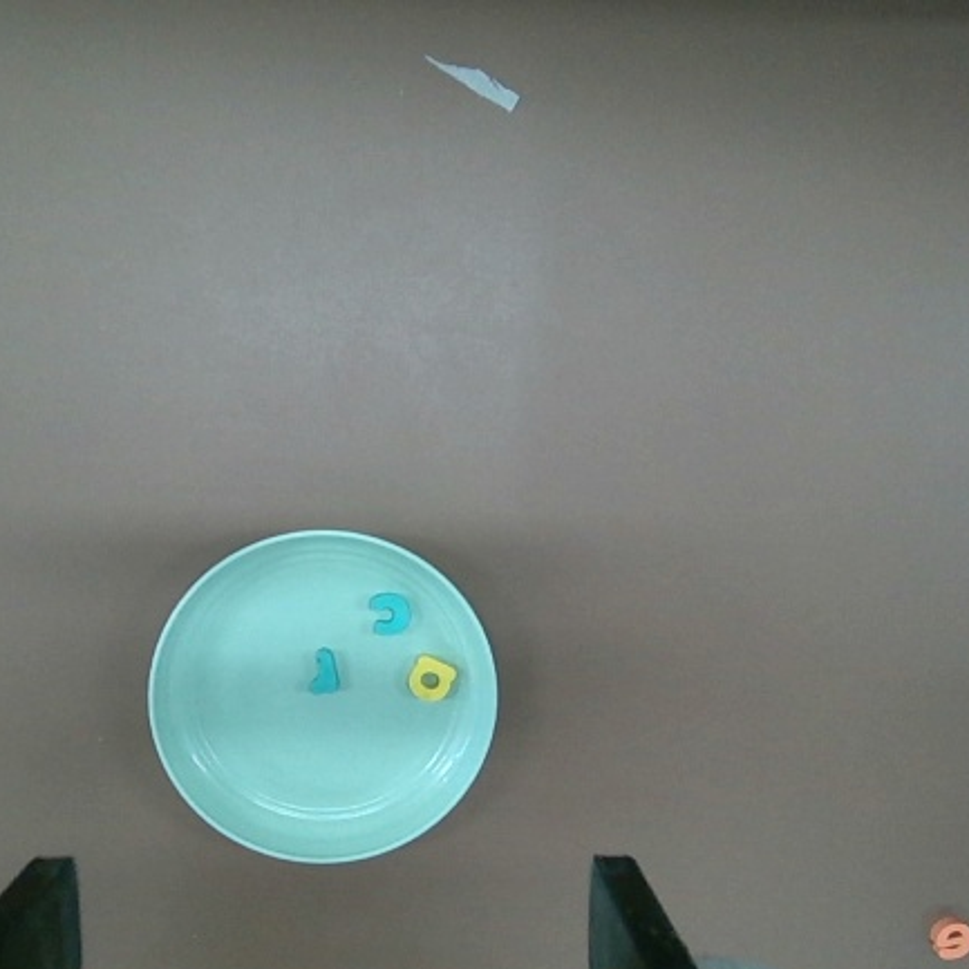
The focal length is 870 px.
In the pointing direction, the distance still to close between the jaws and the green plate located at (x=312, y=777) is 0.345 m.
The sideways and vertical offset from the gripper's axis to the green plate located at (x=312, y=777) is 0.038 m left and 0.106 m down.
